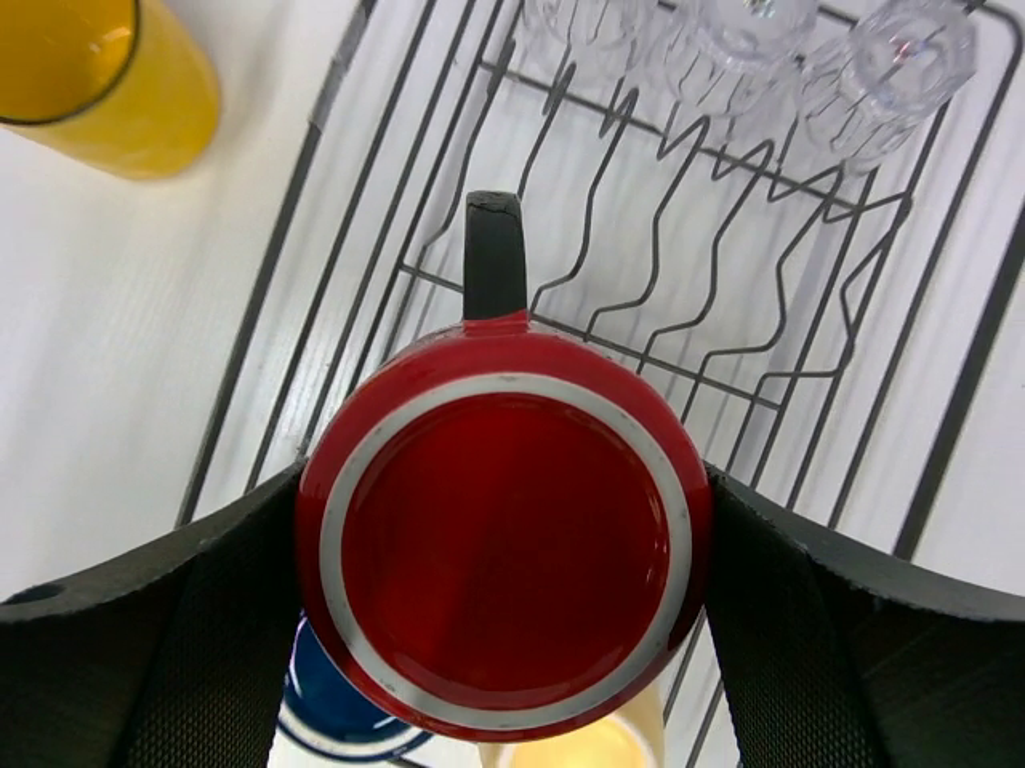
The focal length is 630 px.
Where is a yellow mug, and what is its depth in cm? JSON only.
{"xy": [80, 79], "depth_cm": 31.8}
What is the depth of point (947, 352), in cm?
33.9
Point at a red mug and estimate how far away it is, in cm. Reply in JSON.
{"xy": [503, 512], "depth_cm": 11.5}
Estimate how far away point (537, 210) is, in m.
0.331
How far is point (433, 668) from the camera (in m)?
0.116
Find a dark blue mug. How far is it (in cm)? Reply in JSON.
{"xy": [329, 719], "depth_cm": 22.7}
